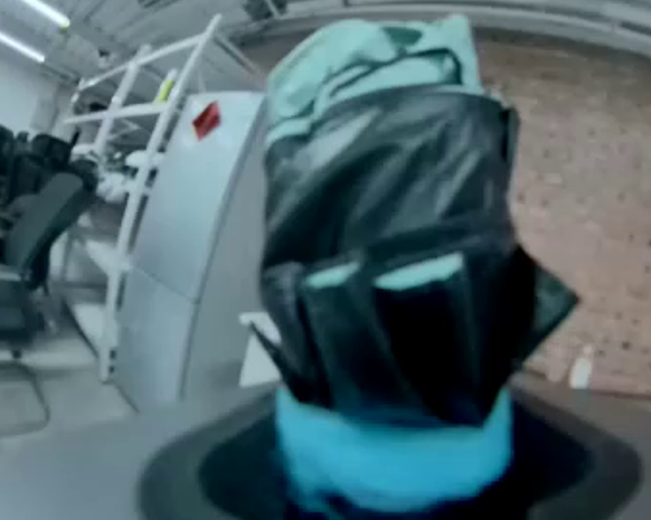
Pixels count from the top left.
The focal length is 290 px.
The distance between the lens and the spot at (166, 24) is 2.304 m.
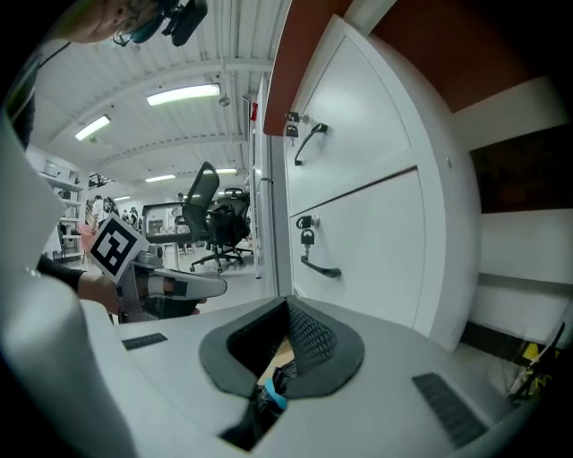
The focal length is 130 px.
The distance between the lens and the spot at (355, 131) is 0.101 m.
